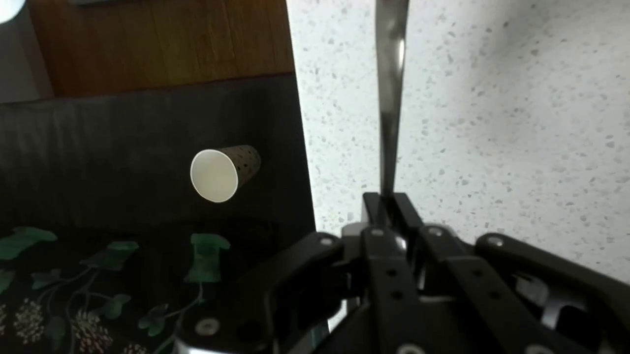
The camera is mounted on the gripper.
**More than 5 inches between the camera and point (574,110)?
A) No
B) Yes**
B

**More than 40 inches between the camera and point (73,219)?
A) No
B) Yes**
A

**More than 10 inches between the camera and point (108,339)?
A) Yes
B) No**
A

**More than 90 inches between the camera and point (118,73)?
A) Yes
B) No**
B

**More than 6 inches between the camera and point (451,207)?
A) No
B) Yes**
B

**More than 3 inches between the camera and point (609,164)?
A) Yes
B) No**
A

